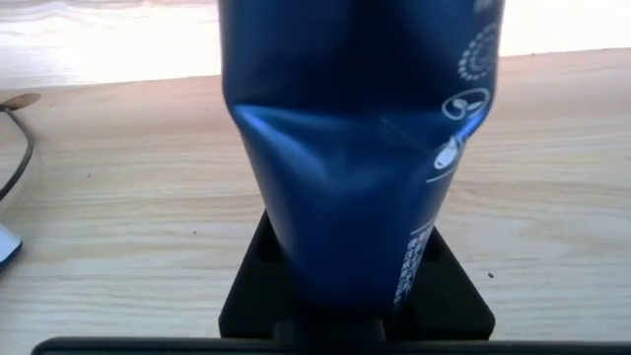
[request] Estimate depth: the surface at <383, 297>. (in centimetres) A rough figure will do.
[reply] 7
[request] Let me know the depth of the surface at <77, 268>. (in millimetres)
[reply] 233
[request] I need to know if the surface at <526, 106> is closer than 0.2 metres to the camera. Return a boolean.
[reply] false
